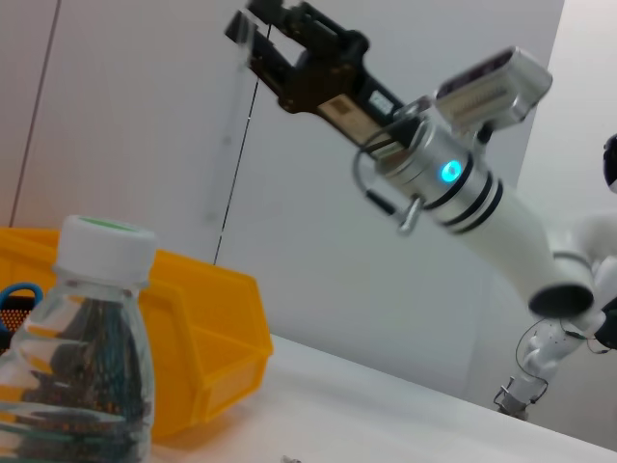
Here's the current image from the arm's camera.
What's nearer the camera in this picture, the spot at (129, 115) or the spot at (94, 340)? Tell me briefly.
=> Closer: the spot at (94, 340)
What distance is the spot at (240, 417) from the camera at? Round it. Tell me briefly.
=> Approximately 53 cm.
Assess if the spot at (51, 222) is at a larger distance from the camera than the spot at (580, 44). True or false?
=> False.
depth from camera for the spot at (223, 333)
Round it. Tell me briefly.
=> 54 cm, roughly.
What depth does the camera see the spot at (47, 177) at? Round it. Tell me briefly.
=> 55 cm or so.
Please determine how far apart the spot at (240, 417) and the spot at (51, 222) are. Round it. Tell me briefly.
=> Around 26 cm, point to point.
